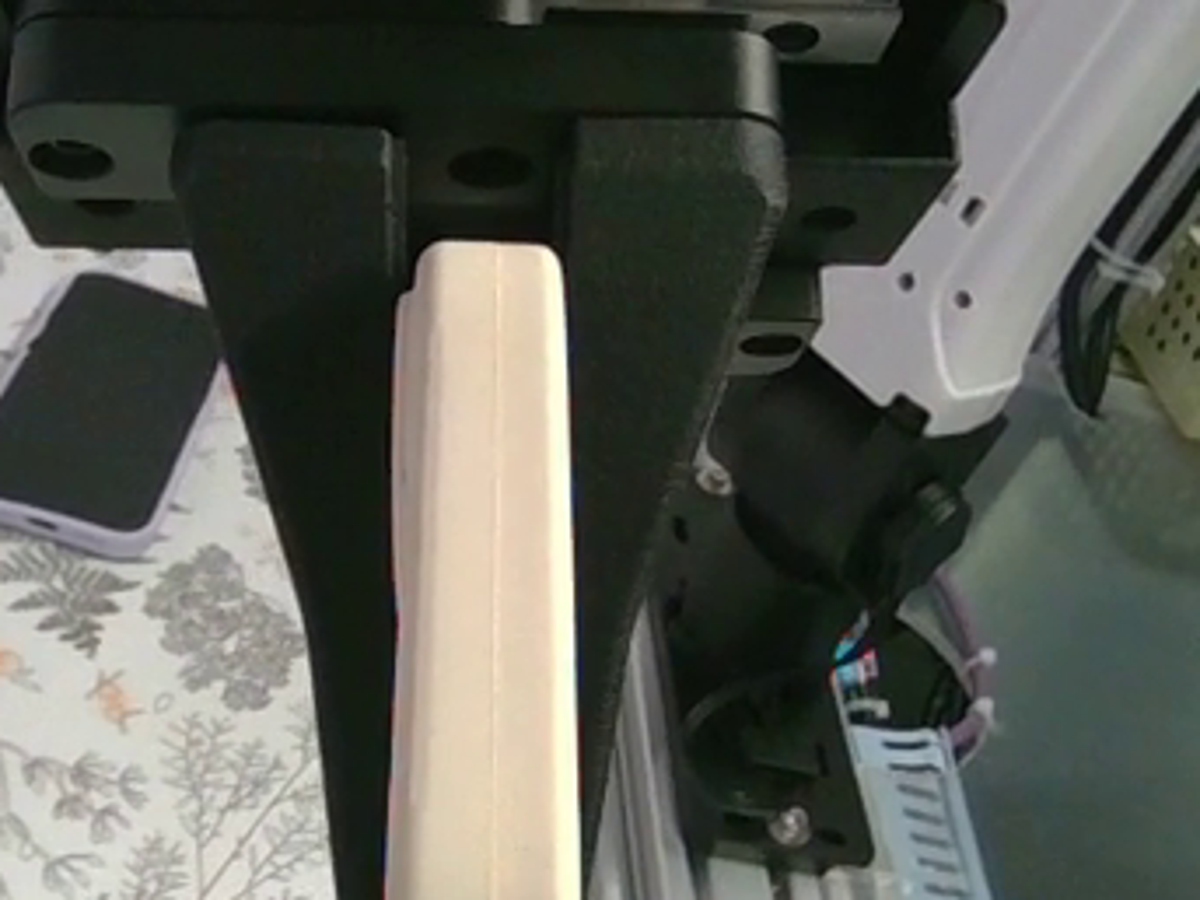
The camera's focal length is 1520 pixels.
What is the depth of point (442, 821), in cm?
9.8
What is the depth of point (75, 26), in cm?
13.7
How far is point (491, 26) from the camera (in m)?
0.138
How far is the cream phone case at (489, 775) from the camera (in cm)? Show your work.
True size ≈ 1.2 cm
Edges: (394, 775), (573, 776)
Apparent size = sqrt((573 - 394)^2 + (776 - 775)^2) = 179 px
Distance = focal length * true size / apparent size = 1520 * 1.2 / 179 = 10.2 cm
